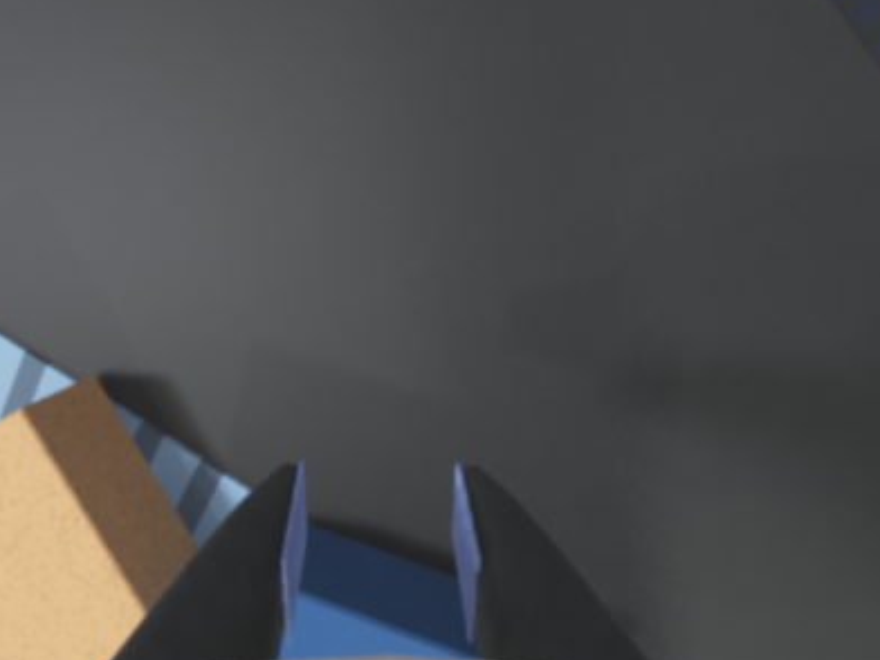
### Homework: in the wrist camera image, how far above or below the gripper axis is the box at pixel [14, 564] (millimetres)?
Down by 72 millimetres.

### how much do we shift the wrist sideways to center the fingers on the box at pixel [14, 564]
In millimetres, please.
Left by 114 millimetres.

### gap between jaw tips and the surface at [301, 425] (millimetres)?
95 millimetres.

